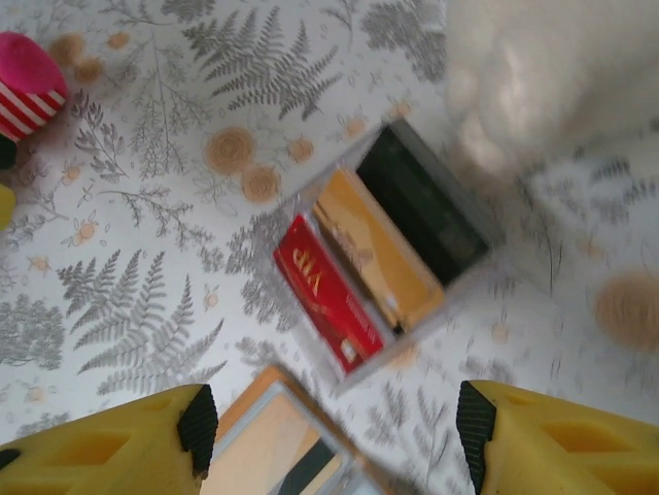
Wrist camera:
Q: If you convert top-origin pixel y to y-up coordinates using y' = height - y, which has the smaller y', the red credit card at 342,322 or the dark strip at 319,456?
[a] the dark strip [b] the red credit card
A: [a] the dark strip
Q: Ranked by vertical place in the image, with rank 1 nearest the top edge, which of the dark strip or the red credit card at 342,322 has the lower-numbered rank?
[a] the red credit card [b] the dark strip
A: [a] the red credit card
